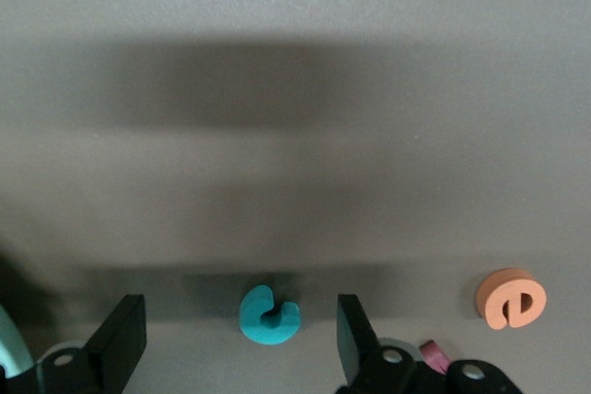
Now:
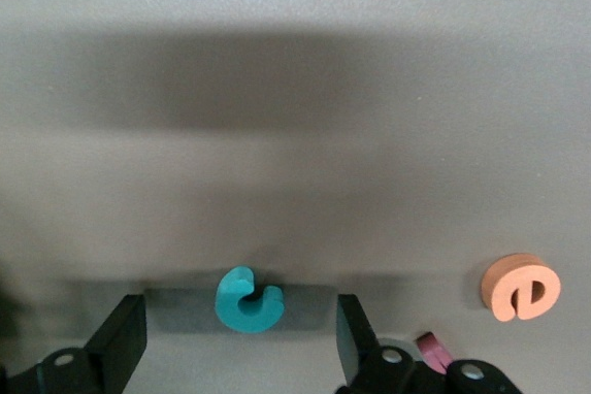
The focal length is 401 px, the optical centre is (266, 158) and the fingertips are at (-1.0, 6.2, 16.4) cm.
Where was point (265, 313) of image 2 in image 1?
[283, 326]
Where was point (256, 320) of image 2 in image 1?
[275, 332]
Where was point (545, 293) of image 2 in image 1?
[532, 304]
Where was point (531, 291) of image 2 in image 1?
[520, 302]
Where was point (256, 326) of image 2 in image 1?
[275, 337]
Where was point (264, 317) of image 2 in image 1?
[282, 330]
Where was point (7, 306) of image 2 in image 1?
[38, 297]
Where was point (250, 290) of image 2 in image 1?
[271, 307]
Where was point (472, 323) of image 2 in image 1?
[469, 331]
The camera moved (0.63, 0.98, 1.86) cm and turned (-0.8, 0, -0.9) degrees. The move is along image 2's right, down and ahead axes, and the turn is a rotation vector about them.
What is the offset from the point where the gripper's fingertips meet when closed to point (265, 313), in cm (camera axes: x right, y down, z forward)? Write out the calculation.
In image 1: (283, 326)
Lens distortion: small
With the camera's turn undone = (283, 326) rotated by (0.8, 0, 0.9) degrees = (280, 320)
Shift in x = 280 − 265 = 15 px
Pixels from centre = 280 − 266 = 14 px
Depth = (focal length × move right − pixels from centre × move ahead) ÷ shift = (401 × 0.63 − 14 × 1.86) ÷ 15 = (252.63 − 26.04) ÷ 15 = 226.59 ÷ 15 = 15.1 cm
Right of the camera = (x − centre x) × depth ÷ focal length = (265 − 266) × 15.1 ÷ 401 = 0.0 cm
Down from the camera = (y − centre y) × depth ÷ focal length = (313 − 158) × 15.1 ÷ 401 = 5.8 cm
Offset = (right, down, depth) − fingertips = (0.0, 5.8, 15.1) − (-1.0, 6.2, 16.4) = (1.0, -0.4, -1.3) cm
Would closing now pinch that exact spot? yes
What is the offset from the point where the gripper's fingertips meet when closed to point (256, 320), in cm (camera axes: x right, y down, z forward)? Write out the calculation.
In image 1: (275, 332)
Lens distortion: small
With the camera's turn undone = (275, 332) rotated by (0.8, 0, 0.9) degrees = (272, 326)
Shift in x = 272 − 256 = 16 px
Pixels from centre = 272 − 266 = 6 px
Depth = (focal length × move right − pixels from centre × move ahead) ÷ shift = (401 × 0.63 − 6 × 1.86) ÷ 16 = (252.63 − 11.16) ÷ 16 = 241.47 ÷ 16 = 15.1 cm
Right of the camera = (x − centre x) × depth ÷ focal length = (256 − 266) × 15.1 ÷ 401 = -0.4 cm
Down from the camera = (y − centre y) × depth ÷ focal length = (320 − 158) × 15.1 ÷ 401 = 6.1 cm
Offset = (right, down, depth) − fingertips = (-0.4, 6.1, 15.1) − (-1.0, 6.2, 16.4) = (0.6, -0.1, -1.3) cm
Would closing now pinch that exact spot? yes
